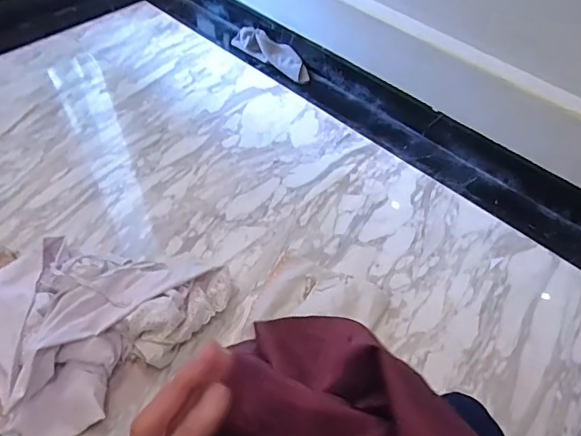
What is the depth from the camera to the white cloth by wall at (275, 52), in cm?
180.9
